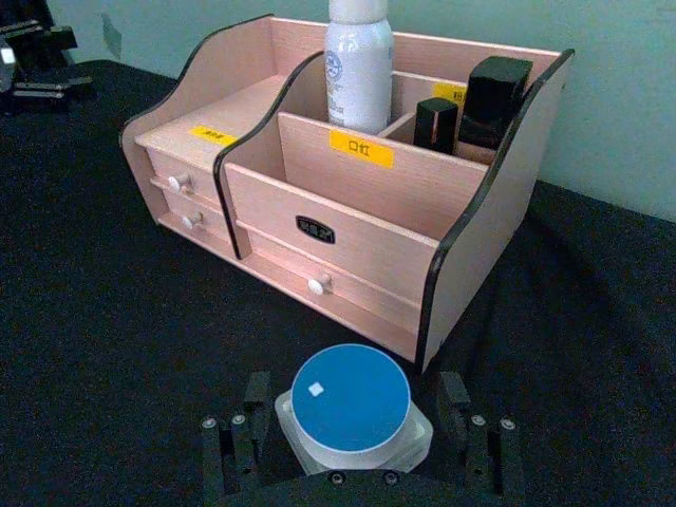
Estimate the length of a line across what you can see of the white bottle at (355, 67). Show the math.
Real size ≈ 4.1 cm
Edges: (326, 67), (391, 67)
Apparent size = 391 - 326 = 65 px
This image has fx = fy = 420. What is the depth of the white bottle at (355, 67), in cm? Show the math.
Depth = focal length × real size / apparent size = 420 × 4.1 / 65 = 26.5 cm
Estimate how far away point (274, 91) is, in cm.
39.9
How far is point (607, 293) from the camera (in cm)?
28.8
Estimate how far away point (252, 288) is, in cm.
31.7
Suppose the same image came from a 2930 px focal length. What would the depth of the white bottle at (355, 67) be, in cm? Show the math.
Depth = focal length × real size / apparent size = 2930 × 4.1 / 65 = 184.8 cm
